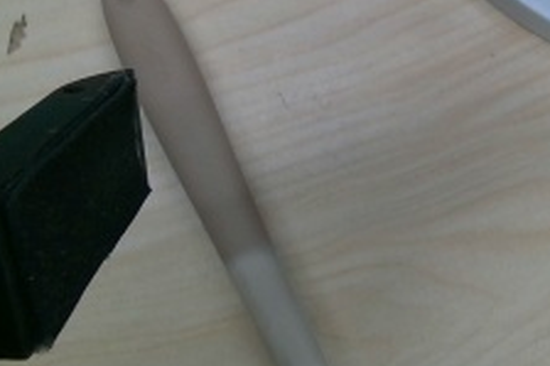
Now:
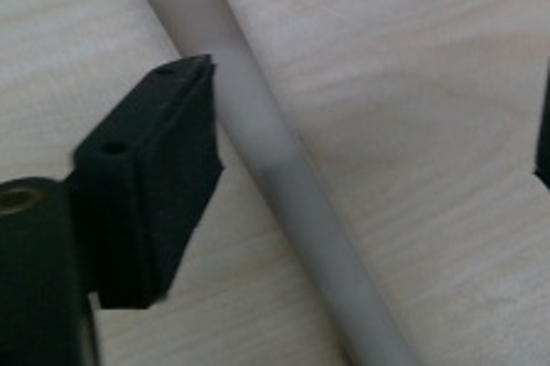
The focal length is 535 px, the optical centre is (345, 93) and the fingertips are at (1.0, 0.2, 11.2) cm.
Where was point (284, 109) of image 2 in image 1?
[299, 294]
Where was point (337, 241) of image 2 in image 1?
out of view
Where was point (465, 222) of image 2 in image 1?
out of view
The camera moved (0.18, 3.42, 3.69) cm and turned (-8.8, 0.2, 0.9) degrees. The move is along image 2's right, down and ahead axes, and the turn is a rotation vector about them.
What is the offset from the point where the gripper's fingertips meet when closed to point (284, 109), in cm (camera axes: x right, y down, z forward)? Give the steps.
In image 1: (299, 294)
Lens distortion: small
Corrected for the turn = (299, 294) rotated by (8.8, -0.2, -0.9) degrees = (302, 205)
Parallax in y = 205 - 109 = 96 px
Pixels from centre = 205 - 93 = 112 px
Depth = (focal length * move down - pixels from centre * move ahead) / parallax = (535 * 3.42 - 112 * 3.69) / 96 = (1829.7 - 413.28) / 96 = 1416.42 / 96 = 14.8 cm
Right of the camera = (x - centre x) * depth / focal length = (284 - 345) * 14.8 / 535 = -1.7 cm
Down from the camera = (y - centre y) * depth / focal length = (109 - 93) * 14.8 / 535 = 0.4 cm
Offset = (right, down, depth) - fingertips = (-1.7, 0.4, 14.8) - (1.0, 0.2, 11.2) = (-2.7, 0.2, 3.6) cm
Between the fingers? no
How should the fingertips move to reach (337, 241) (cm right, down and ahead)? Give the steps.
In image 1: out of view, so can't triangulate
Depth ~ 12.7 cm
Right of the camera = (x - centre x) * depth / focal length = (337 - 345) * 12.7 / 535 = -0.2 cm
Down from the camera = (y - centre y) * depth / focal length = (241 - 93) * 12.7 / 535 = 3.5 cm
Offset = (right, down, depth) - fingertips = (-0.2, 3.5, 12.7) - (1.0, 0.2, 11.2) = (-1.2, 3.3, 1.5) cm
Between the fingers? no
